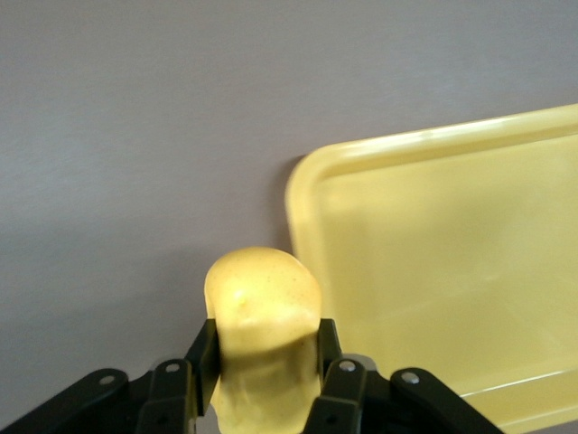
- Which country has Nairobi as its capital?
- Nairobi is the capital of Kenya.
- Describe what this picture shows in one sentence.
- A black gripper holds a rounded yellow object beside a shallow yellow tray on a grey surface.
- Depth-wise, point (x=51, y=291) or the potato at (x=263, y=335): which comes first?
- The potato at (x=263, y=335)
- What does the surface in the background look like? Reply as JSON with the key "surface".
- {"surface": "plain, smooth and grey"}
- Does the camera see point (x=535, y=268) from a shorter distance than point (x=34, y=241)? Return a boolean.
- False
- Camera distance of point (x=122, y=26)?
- 23.7 cm
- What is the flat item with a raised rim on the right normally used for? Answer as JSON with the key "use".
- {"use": "holding or carrying food and other items"}
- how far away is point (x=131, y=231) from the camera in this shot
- 26.0 cm
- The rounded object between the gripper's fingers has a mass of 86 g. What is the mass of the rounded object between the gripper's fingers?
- Its mass is 86 g.
